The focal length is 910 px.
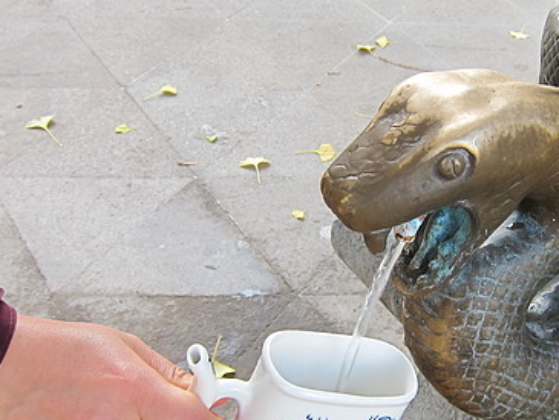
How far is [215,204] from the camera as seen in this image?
2.95 meters

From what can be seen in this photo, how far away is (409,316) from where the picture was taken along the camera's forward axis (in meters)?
1.16

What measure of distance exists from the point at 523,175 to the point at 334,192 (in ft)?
0.70

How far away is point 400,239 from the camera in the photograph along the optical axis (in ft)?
3.32

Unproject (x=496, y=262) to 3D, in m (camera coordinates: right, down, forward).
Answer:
(0.26, 0.06, 1.09)

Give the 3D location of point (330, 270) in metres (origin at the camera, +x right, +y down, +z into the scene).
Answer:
(0.15, 0.18, 2.68)

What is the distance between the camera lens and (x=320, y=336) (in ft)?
3.33

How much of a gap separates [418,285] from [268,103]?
7.90 ft

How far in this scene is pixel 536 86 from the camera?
3.23 ft

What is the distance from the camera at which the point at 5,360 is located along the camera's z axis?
3.12 feet

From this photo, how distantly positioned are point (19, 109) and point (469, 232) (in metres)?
2.72

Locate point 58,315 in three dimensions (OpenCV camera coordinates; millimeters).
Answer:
(-596, 289, 2592)

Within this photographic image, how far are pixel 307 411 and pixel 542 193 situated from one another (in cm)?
40

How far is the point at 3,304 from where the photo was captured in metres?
1.00

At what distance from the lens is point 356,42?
371 centimetres

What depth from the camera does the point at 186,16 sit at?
3970 millimetres

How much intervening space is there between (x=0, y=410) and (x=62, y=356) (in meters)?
0.09

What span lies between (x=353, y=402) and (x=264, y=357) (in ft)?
0.36
